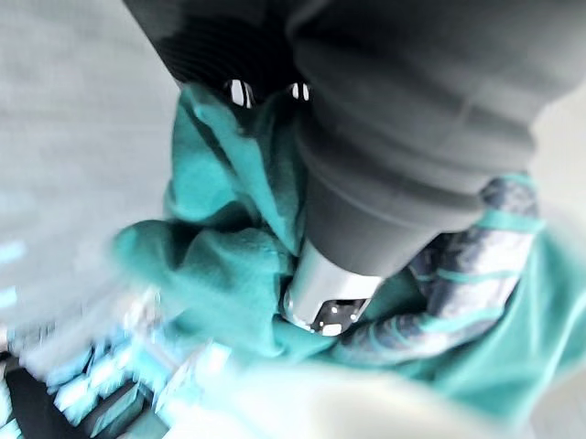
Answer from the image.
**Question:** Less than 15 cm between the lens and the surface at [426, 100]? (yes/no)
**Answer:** Yes

